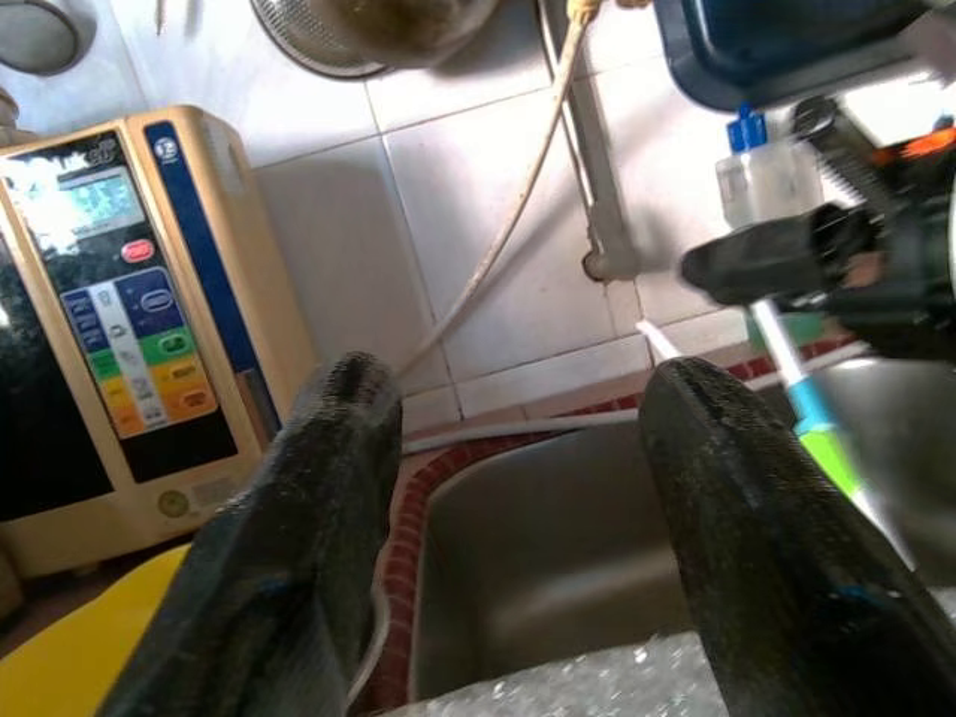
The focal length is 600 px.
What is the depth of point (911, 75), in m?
0.524
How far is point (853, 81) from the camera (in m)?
0.531
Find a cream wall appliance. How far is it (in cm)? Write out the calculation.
Location: (157, 354)
Edges: (158, 112), (158, 541)
Span in the image = 541 − 112 = 429 px
True span ≈ 28.2 cm
Depth = focal length × true span ÷ span in the image = 600 × 28.2 ÷ 429 = 39.4 cm
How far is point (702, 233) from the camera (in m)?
0.570
